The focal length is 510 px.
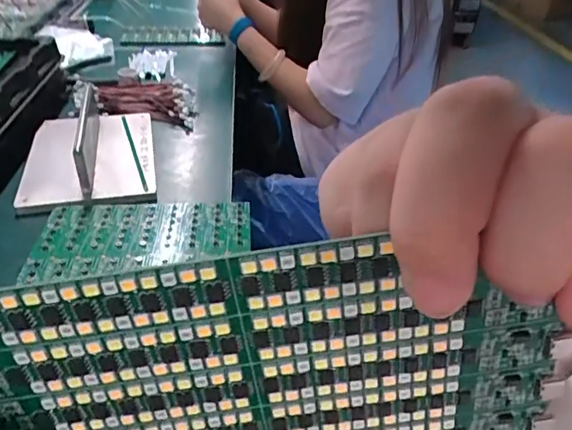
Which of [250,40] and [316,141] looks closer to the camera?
[250,40]

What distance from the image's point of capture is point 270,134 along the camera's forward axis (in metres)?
1.00

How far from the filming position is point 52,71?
724 mm

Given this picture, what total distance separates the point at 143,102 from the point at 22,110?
0.498ft

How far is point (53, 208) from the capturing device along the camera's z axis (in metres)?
0.52

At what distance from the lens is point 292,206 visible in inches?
34.94

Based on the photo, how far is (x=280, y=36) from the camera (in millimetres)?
1059

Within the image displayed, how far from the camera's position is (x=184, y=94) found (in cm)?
73.7

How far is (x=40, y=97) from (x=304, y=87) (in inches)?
15.37

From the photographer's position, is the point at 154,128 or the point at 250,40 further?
the point at 250,40

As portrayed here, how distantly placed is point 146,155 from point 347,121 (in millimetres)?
424

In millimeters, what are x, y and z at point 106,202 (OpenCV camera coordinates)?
(-185, -13, 529)

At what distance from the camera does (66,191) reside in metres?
0.53

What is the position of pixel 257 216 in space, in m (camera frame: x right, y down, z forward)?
(-0.050, 0.002, 0.905)

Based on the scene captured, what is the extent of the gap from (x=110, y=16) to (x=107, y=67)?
0.21 metres

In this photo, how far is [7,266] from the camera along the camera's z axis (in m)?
0.45

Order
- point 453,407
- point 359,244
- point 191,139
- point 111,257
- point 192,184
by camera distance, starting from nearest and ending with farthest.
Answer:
point 359,244, point 453,407, point 111,257, point 192,184, point 191,139

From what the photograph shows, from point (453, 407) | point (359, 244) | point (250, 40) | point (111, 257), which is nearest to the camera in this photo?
point (359, 244)

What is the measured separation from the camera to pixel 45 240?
47.9 cm

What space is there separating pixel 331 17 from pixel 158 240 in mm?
595

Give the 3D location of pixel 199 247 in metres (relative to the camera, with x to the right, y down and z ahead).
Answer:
(-0.080, 0.030, 0.475)

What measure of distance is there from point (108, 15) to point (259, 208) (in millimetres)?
509

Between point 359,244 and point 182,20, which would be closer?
point 359,244
